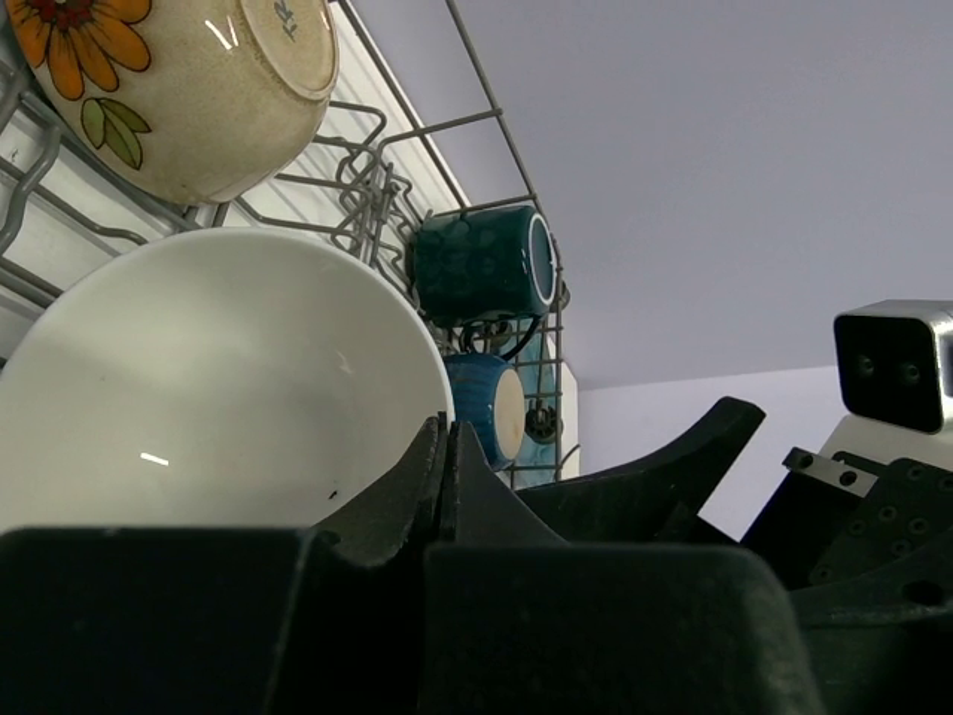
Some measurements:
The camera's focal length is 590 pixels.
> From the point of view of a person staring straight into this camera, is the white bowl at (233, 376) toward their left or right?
Right.
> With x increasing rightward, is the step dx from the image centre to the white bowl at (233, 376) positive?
No.
